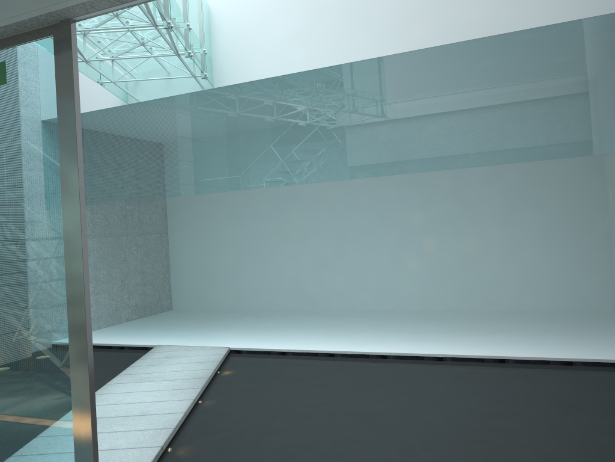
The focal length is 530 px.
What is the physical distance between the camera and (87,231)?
6.95 meters

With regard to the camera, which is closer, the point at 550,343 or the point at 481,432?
the point at 481,432

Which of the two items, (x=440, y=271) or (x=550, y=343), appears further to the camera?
(x=440, y=271)

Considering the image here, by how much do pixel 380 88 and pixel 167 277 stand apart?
16.6 ft

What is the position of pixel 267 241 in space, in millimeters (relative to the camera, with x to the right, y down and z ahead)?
(-585, 424, 7799)

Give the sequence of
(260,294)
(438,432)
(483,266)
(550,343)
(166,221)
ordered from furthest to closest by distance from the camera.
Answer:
(166,221) > (260,294) > (483,266) > (550,343) > (438,432)

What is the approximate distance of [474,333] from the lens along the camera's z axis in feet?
17.4

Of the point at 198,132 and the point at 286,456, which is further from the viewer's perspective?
the point at 198,132

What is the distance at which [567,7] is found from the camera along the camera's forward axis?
4.21 meters

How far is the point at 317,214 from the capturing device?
295 inches

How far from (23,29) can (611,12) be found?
4059 mm

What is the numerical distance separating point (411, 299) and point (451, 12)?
375cm

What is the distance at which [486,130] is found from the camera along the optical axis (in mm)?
4444

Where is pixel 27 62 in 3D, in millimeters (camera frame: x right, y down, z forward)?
(-1168, -625, 2219)

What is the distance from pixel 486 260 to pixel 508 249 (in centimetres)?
29

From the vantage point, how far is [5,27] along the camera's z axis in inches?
85.3

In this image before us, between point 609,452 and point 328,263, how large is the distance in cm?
495

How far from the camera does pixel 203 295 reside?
27.0 ft

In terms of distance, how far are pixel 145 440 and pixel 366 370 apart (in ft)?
6.53

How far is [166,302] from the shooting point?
8.33 metres

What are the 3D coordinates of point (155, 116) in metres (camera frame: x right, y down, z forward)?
(-1.64, -1.04, 5.76)

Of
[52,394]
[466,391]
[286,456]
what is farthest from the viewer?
[466,391]

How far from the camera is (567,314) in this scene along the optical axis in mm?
5950
